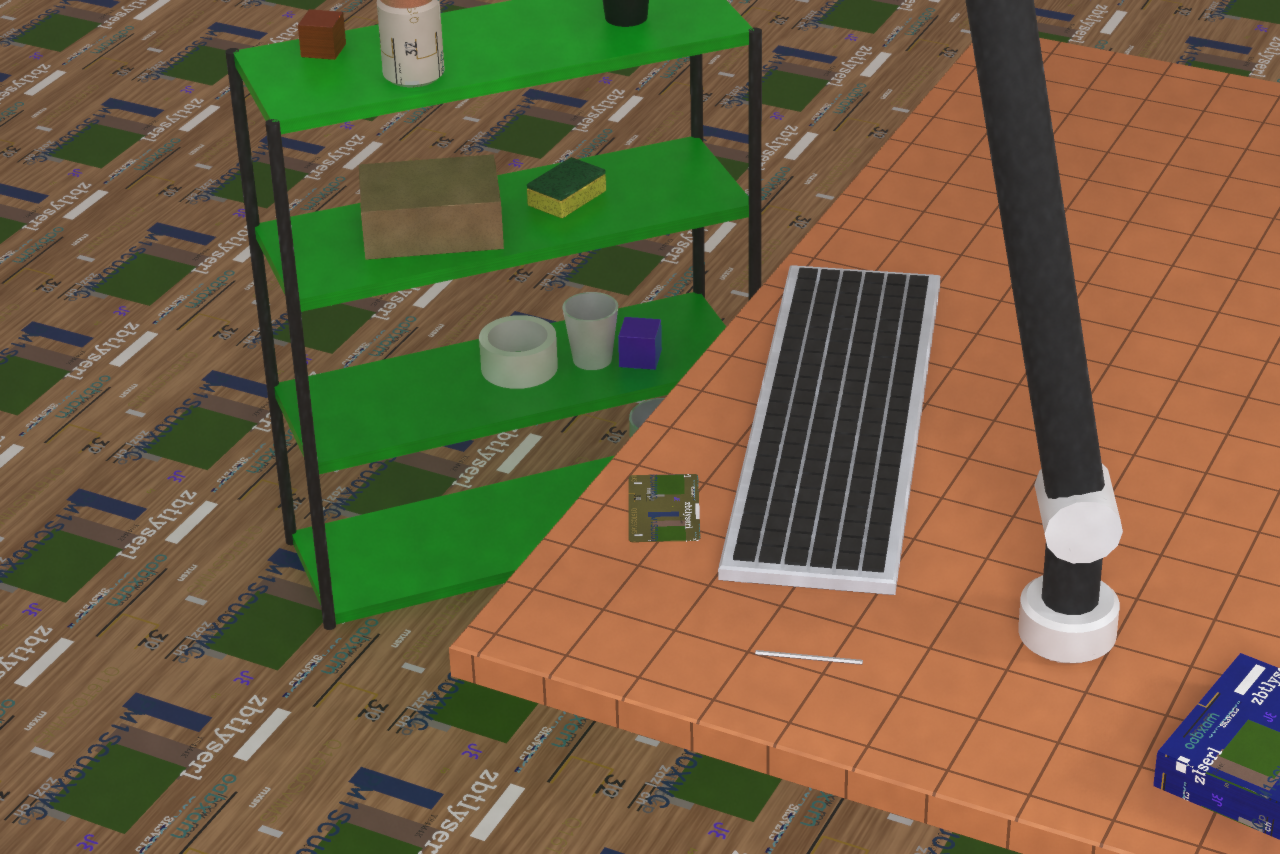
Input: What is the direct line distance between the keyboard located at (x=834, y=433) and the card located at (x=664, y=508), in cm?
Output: 16cm.
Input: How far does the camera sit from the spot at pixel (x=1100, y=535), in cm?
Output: 181cm.
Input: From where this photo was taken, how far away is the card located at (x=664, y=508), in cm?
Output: 203cm.
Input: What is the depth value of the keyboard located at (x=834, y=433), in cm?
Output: 209cm.
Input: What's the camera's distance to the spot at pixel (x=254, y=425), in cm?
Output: 376cm.
